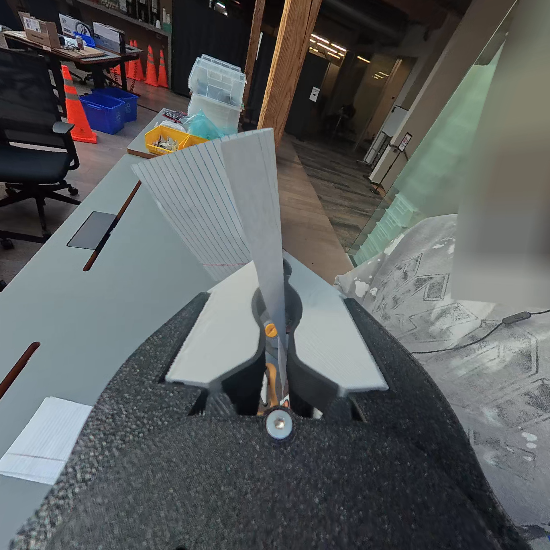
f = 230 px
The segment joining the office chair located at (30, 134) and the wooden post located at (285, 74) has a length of 189.5cm.
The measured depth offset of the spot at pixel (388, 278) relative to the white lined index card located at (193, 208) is 27.5cm.
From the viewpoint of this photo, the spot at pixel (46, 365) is 58.1cm away.
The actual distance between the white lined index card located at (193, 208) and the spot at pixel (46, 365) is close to 72.8cm.
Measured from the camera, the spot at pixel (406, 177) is 221.3cm away.
